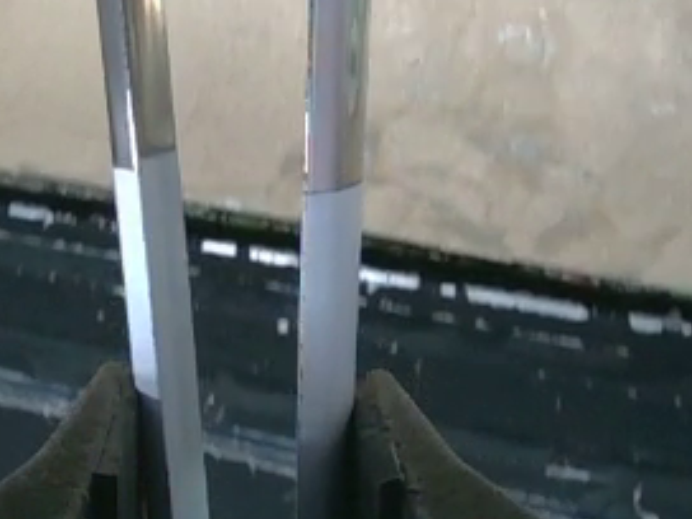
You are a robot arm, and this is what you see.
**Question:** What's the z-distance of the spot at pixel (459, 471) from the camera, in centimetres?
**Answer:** Around 10.7 cm.

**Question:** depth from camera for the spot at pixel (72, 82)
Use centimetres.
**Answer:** Estimated at 27.5 cm.

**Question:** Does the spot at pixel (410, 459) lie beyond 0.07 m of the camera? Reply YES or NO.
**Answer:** YES

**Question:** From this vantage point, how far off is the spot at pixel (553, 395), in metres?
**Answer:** 0.273 m, roughly.

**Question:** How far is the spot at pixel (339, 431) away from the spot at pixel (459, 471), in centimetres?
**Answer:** That's roughly 2.0 cm.

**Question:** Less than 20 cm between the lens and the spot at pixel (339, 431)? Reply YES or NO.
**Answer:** YES

